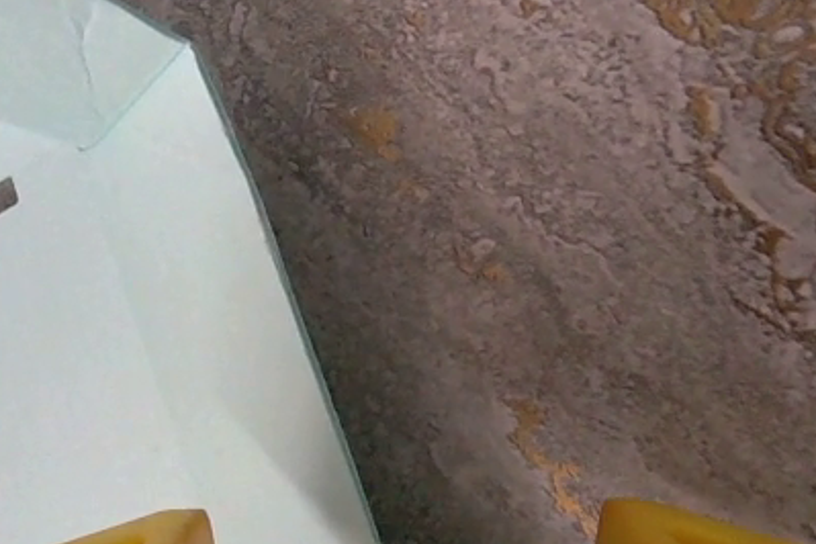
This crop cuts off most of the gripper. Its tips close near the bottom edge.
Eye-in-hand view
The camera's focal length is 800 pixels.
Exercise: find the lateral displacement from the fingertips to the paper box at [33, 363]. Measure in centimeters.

My estimate is 6.8cm left.

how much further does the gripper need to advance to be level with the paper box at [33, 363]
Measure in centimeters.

It's 5.4cm.

